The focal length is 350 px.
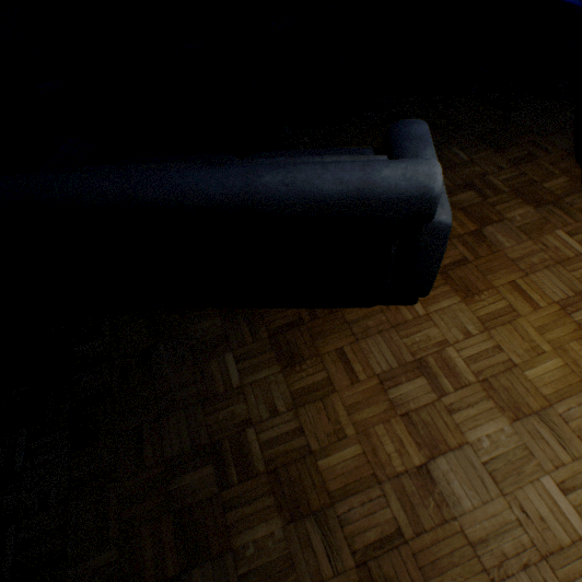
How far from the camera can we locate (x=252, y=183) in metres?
1.61

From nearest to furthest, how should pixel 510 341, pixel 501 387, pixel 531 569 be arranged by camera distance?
pixel 531 569
pixel 501 387
pixel 510 341

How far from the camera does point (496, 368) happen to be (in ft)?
6.45

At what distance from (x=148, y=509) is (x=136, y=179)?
5.31ft

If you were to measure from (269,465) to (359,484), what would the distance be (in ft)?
1.50

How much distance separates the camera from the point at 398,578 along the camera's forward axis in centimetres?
146

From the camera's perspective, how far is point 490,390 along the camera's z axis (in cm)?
190

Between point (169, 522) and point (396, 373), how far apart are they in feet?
4.60

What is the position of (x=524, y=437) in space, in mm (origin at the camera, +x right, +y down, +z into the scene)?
(1180, 736, 1735)

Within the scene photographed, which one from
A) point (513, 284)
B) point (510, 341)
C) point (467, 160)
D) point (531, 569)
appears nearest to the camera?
point (531, 569)

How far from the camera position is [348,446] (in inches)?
71.0

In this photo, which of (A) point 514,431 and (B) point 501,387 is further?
(B) point 501,387

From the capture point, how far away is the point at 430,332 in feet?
7.05

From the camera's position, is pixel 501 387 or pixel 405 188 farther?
pixel 501 387

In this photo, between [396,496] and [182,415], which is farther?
[182,415]

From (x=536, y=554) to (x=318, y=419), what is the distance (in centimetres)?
108

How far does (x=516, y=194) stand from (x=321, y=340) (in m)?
2.06

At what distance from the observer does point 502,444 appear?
173 centimetres

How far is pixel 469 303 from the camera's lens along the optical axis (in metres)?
2.24

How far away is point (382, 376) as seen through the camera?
6.59 feet

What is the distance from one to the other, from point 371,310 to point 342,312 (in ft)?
0.61

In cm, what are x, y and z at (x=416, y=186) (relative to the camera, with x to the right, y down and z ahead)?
(54, -45, 151)

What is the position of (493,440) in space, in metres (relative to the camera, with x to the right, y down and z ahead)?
(1.03, 0.75, 1.74)
